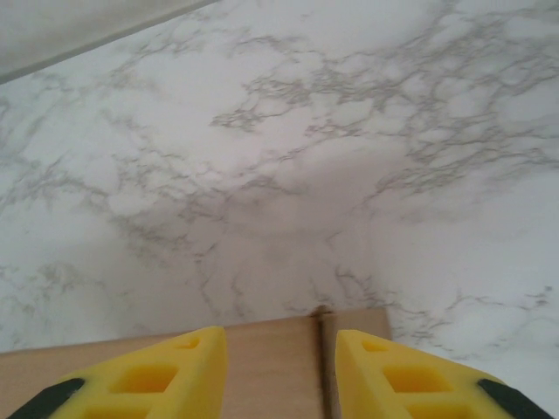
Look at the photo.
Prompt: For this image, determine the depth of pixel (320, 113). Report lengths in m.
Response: It's 0.329 m away.

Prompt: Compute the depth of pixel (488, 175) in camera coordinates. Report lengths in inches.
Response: 10.1 in or so.

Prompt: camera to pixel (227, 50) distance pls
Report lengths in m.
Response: Maybe 0.398 m.

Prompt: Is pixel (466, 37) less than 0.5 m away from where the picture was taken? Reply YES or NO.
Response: YES

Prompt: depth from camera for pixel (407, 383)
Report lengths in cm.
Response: I'd estimate 6.5 cm.

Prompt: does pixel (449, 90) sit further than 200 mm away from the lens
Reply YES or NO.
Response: YES

